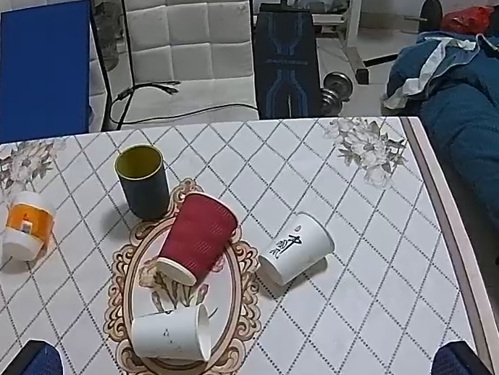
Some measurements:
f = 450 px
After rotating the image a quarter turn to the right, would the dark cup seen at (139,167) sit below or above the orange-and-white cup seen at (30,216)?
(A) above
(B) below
B
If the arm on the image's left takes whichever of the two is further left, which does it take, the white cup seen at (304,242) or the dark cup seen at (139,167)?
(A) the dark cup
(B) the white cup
A
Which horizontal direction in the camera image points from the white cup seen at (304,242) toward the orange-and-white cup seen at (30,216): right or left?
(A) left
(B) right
A
